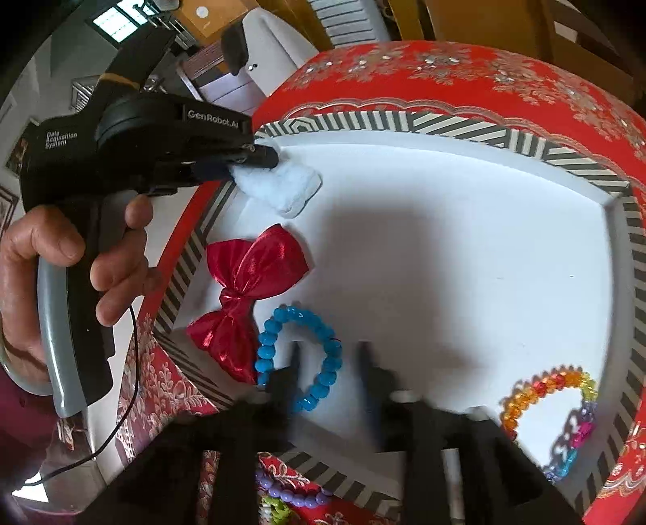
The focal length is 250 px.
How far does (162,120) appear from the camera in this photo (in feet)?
0.226

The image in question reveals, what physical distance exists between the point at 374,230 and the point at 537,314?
117 millimetres

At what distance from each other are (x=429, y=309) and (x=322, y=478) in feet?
0.348

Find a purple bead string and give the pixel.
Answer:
(291,497)

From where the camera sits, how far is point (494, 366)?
0.106m

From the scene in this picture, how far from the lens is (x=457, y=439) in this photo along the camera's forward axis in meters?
0.065

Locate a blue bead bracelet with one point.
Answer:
(267, 351)

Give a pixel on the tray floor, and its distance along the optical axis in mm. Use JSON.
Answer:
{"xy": [444, 242], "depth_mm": 138}

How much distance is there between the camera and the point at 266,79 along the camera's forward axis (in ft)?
1.790

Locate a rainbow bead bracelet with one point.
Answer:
(537, 388)

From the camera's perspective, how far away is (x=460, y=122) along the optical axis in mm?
123

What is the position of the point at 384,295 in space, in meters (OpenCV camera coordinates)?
(0.034, 0.005, 0.143)

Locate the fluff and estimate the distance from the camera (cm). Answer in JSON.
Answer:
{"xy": [291, 186], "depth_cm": 17.2}

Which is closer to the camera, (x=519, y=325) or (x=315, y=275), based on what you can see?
(x=519, y=325)

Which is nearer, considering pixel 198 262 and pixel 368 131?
pixel 368 131

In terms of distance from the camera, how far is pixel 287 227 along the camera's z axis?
0.190 m

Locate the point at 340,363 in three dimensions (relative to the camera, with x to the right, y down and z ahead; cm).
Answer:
(0.9, 4.4, 13.9)

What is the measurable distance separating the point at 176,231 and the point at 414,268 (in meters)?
0.291

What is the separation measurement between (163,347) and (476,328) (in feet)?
0.710

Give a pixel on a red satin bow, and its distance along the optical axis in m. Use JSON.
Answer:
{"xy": [250, 299], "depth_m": 0.169}

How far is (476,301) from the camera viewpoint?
4.74 inches

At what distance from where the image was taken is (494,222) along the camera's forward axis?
0.417 ft

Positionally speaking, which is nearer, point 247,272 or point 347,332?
point 347,332
